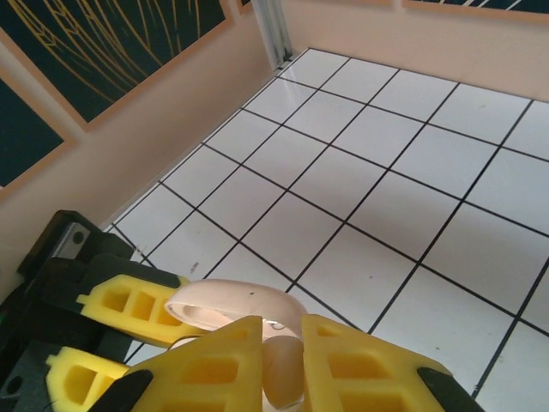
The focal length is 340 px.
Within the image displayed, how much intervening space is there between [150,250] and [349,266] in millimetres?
282

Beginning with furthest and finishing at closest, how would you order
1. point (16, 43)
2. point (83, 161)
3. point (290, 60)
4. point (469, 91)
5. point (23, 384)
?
point (290, 60)
point (83, 161)
point (469, 91)
point (16, 43)
point (23, 384)

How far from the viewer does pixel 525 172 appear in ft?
1.318

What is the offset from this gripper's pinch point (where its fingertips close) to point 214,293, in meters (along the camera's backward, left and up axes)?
(-0.020, 0.022, 0.006)

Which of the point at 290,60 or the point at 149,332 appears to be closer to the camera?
the point at 149,332

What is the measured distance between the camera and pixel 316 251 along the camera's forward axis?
0.416 meters

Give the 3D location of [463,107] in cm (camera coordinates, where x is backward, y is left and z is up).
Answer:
(-48.4, -27.3, 14.7)

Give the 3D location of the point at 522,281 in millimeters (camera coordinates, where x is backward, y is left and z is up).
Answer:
(-336, -249, -72)

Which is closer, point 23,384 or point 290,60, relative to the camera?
point 23,384

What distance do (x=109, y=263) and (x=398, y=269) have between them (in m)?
0.316

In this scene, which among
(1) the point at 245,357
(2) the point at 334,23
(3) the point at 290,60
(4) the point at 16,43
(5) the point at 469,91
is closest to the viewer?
(1) the point at 245,357

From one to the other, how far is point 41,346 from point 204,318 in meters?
0.063

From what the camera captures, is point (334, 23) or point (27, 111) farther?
point (334, 23)

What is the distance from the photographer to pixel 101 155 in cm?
55.8

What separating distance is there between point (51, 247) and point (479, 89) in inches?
22.26

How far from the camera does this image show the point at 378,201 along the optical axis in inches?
17.08

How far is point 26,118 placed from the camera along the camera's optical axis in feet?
1.523

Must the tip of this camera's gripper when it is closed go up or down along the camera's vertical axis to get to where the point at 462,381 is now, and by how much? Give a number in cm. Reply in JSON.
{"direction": "down", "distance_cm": 12.0}

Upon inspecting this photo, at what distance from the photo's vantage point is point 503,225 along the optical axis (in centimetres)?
37.3

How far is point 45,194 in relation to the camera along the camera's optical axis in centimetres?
52.1

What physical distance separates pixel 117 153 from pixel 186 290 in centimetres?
53.1

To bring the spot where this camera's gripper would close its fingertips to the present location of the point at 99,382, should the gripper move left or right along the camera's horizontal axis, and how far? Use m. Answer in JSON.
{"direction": "left", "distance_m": 0.065}

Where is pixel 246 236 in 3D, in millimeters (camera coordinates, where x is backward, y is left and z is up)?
(-457, 37, -36)

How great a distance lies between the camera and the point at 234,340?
76 millimetres

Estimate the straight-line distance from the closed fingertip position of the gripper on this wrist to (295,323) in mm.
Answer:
9

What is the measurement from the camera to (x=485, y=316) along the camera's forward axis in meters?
0.327

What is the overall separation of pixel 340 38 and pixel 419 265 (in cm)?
44.5
